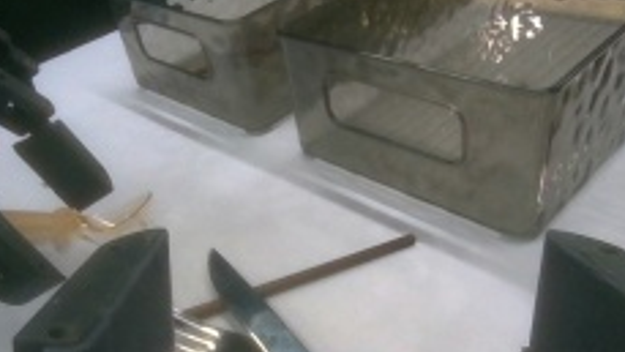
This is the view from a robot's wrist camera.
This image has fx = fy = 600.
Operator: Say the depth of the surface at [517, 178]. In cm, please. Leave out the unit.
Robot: 25.4
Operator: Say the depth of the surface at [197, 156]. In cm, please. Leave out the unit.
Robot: 37.6
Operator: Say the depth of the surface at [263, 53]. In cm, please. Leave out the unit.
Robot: 36.3
